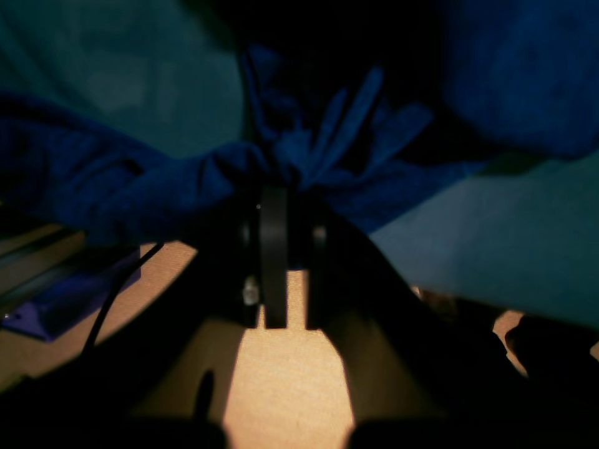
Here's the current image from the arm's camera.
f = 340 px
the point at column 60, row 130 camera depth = 14 centimetres.
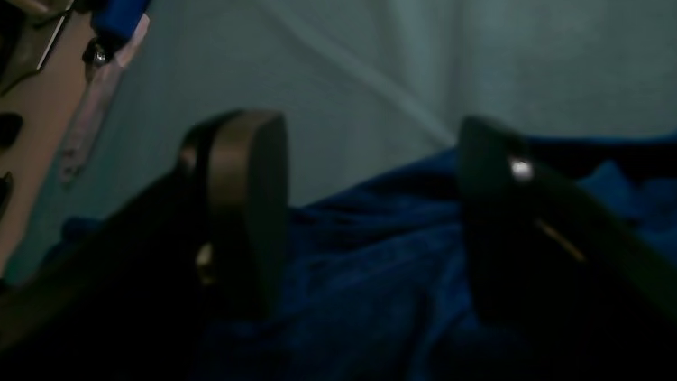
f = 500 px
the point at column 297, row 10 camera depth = 36 centimetres.
